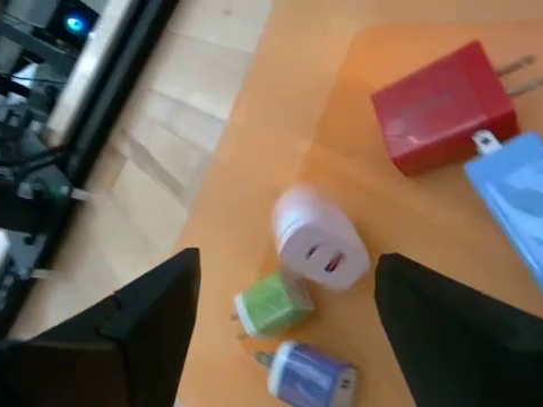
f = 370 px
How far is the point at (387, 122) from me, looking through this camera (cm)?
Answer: Depth: 18.9 cm.
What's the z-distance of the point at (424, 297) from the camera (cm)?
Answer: Approximately 8.0 cm.
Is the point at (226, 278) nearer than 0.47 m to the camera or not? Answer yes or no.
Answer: yes
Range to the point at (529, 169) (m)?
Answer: About 0.135 m.
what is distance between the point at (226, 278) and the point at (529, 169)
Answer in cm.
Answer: My estimate is 19.0 cm.
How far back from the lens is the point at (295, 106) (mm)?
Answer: Maybe 265 mm.
